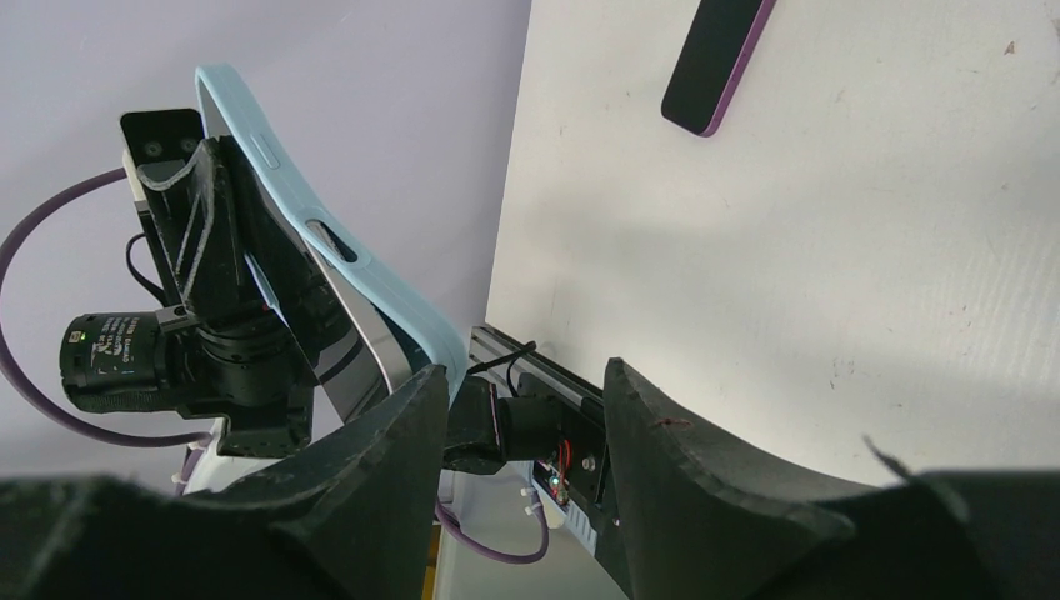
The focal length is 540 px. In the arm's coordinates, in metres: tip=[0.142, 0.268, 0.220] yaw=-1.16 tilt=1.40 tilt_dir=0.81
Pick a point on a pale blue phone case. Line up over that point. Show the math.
Pale blue phone case: at (230, 109)
Spot straight below the gripper: (963, 395)
Error right in the image ≈ -0.047 m
Error up in the image ≈ 0.088 m
Image right, in the arm's axes = (cos(yaw), sin(yaw)) = (cos(-1.16), sin(-1.16)) = (0.399, -0.917)
Image up, in the arm's axes = (-sin(yaw), cos(yaw)) = (0.917, 0.399)
Move = error right × image right + error up × image up = -0.047 × (0.399, -0.917) + 0.088 × (0.917, 0.399) = (0.062, 0.078) m
Target = tip + move = (0.142, 0.268) + (0.062, 0.078) = (0.204, 0.346) m
Distance to move = √(0.062² + 0.078²) = 0.100 m
Already lined up (within 0.02 m)? 0.100 ≥ 0.02, so no
